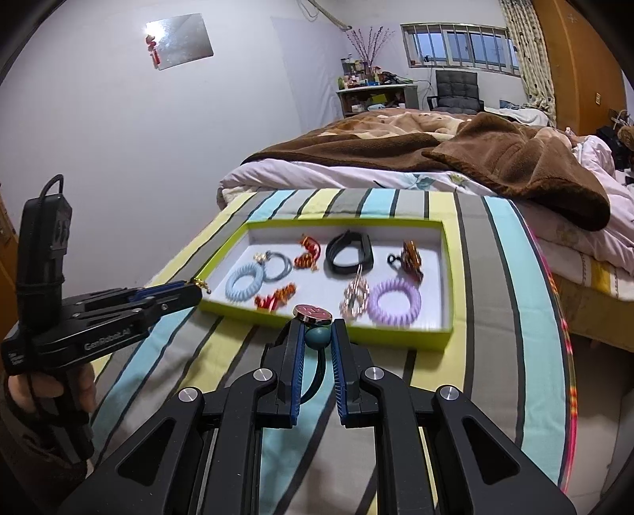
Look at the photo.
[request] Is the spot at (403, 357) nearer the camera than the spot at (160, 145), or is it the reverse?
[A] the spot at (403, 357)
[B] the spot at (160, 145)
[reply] A
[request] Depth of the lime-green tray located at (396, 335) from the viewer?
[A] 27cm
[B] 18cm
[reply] B
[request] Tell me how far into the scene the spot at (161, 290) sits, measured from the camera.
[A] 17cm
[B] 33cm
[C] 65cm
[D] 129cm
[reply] A
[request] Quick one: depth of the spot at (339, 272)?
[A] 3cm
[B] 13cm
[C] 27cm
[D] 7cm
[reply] C
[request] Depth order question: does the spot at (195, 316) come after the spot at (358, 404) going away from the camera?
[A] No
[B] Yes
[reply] B
